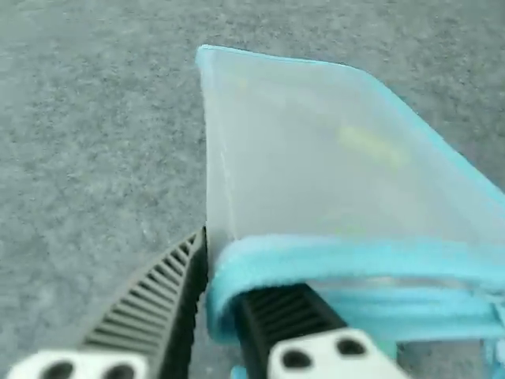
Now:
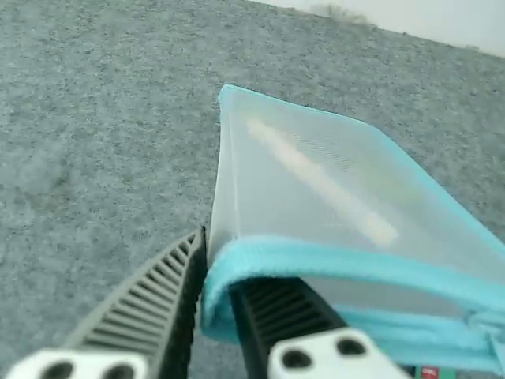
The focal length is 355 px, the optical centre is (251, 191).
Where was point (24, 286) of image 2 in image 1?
out of view
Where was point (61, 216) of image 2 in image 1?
out of view
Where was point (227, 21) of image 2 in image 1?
out of view
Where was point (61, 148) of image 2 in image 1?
out of view
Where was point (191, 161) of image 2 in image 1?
[98, 135]
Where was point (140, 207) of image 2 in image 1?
[49, 196]
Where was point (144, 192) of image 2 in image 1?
[50, 179]
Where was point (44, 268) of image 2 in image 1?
out of view
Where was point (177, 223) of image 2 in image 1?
[93, 203]
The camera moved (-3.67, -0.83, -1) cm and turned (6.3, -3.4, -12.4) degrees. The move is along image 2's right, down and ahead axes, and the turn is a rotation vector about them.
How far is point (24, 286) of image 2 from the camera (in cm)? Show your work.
Match in image 1: out of view, so can't triangulate
Depth ~ 19.5 cm
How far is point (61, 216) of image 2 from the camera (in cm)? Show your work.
Match in image 1: out of view, so can't triangulate
Depth ~ 21.9 cm
